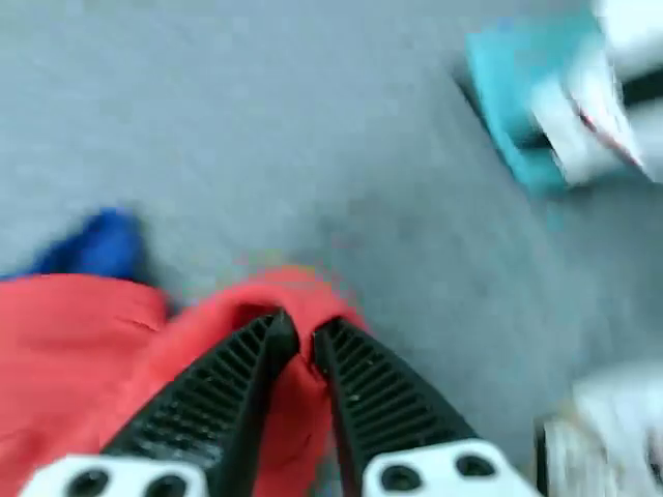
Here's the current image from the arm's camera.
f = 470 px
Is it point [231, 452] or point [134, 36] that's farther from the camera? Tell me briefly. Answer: Looks like point [134, 36].
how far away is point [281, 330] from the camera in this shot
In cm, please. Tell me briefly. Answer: It's roughly 12.1 centimeters from the lens.
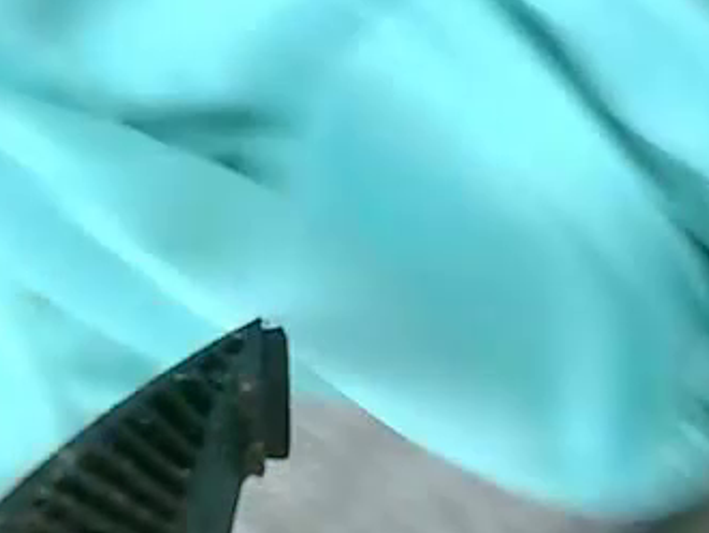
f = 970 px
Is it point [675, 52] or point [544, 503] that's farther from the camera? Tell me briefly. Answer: Looks like point [544, 503].
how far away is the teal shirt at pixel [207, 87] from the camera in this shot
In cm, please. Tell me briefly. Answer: It's roughly 17.0 centimeters from the lens.
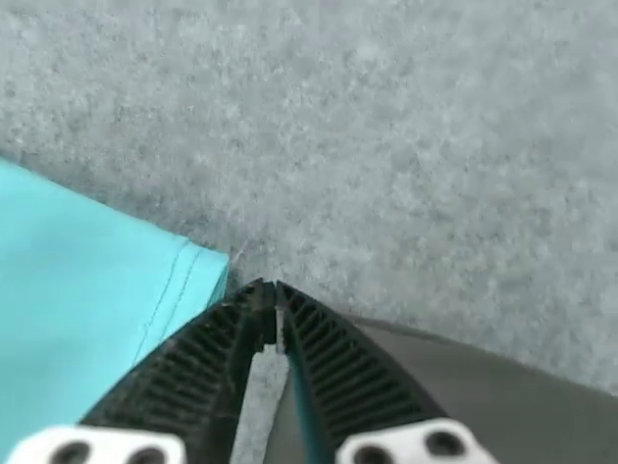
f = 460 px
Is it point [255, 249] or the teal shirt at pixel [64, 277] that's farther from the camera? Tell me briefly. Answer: Looks like point [255, 249].
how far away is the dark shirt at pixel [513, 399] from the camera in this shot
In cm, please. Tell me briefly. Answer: It's roughly 22.5 centimeters from the lens.
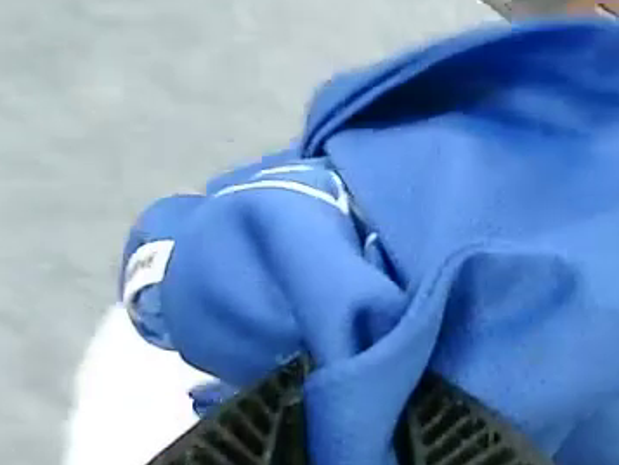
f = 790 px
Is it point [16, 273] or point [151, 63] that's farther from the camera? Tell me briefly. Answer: Looks like point [151, 63].
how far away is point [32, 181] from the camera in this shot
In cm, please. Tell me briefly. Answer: It's roughly 39.0 centimeters from the lens.
